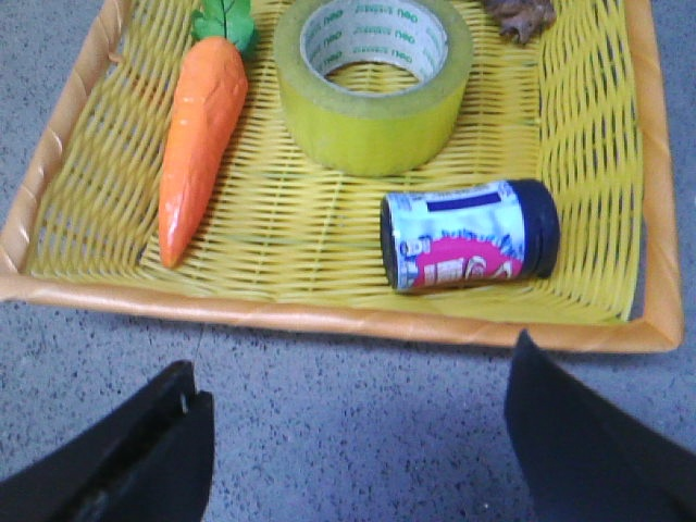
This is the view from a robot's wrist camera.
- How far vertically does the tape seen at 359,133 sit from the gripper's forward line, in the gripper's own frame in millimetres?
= 29 up
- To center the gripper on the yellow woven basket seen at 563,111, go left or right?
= right
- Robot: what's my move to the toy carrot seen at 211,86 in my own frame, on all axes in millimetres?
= 81 to the left, 50 up and 224 forward
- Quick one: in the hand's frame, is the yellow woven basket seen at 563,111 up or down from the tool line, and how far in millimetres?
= 36 up
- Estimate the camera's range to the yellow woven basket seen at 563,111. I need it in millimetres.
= 311
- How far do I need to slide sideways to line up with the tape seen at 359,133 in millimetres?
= 3 to the right
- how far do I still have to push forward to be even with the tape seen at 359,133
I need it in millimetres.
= 188
